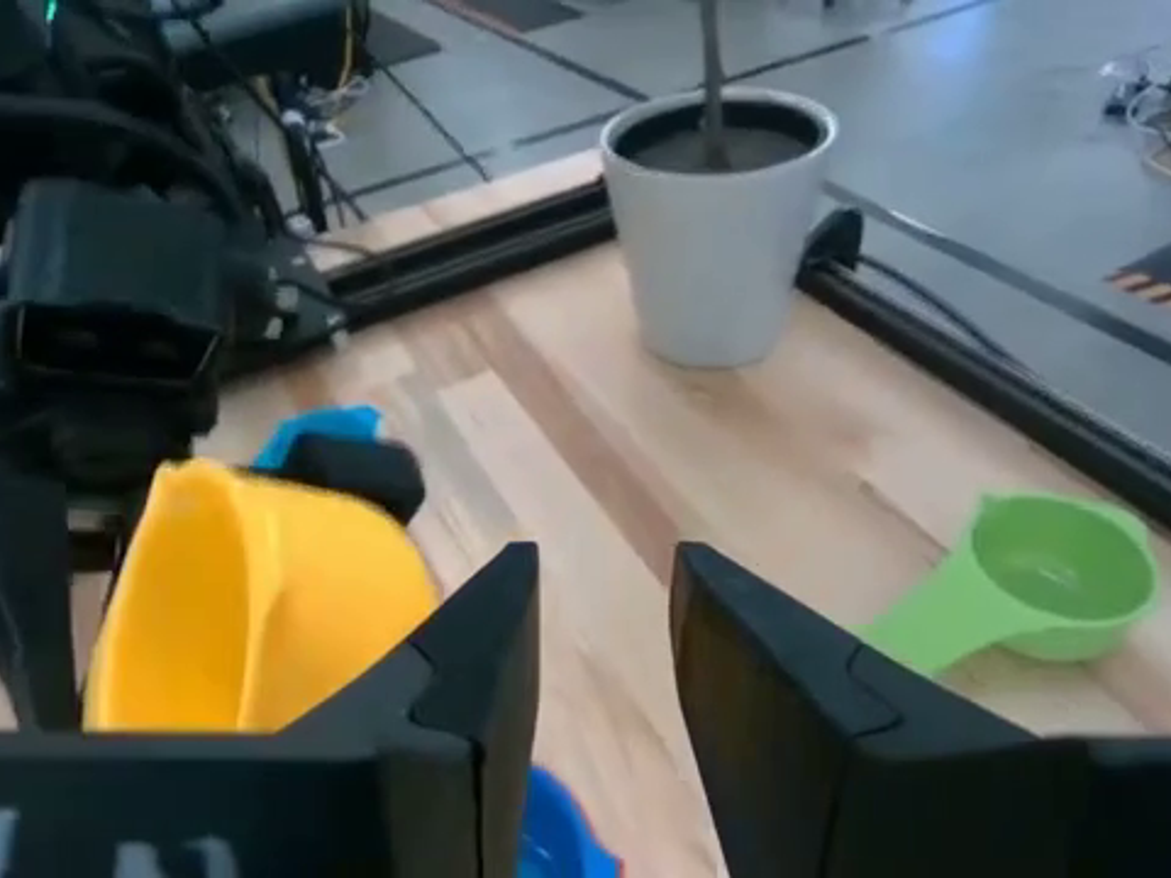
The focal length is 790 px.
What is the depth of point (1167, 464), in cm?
38.7
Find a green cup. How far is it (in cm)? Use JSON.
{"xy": [1050, 574], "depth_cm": 36.2}
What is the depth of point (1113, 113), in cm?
278.6
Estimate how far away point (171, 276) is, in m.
0.189
